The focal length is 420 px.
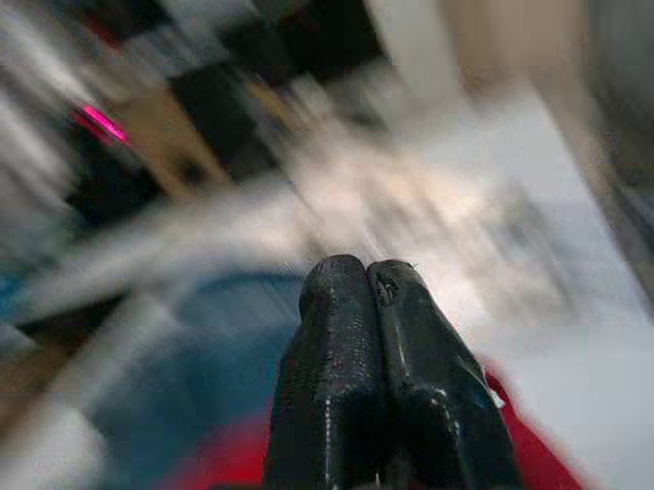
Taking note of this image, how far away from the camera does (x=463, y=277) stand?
0.381 metres

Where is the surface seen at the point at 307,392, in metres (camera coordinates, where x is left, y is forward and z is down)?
(0.003, 0.059, 0.020)

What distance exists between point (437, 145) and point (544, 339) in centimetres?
52.2

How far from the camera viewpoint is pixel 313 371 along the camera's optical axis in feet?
0.201

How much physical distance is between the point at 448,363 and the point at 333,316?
19mm

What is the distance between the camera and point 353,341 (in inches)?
2.53

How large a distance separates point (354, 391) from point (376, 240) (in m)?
0.373

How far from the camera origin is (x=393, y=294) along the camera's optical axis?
7.6 cm

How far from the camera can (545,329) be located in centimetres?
32.6

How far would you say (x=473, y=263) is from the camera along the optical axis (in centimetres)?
39.0

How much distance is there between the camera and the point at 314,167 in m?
0.561

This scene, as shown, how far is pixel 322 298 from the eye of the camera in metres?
0.074

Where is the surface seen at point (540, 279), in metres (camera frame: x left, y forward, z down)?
(-0.172, 0.336, 0.024)

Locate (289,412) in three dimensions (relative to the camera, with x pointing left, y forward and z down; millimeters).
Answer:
(6, 59, 23)

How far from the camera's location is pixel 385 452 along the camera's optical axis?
0.061 m

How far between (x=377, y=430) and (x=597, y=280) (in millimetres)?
357

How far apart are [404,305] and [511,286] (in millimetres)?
310
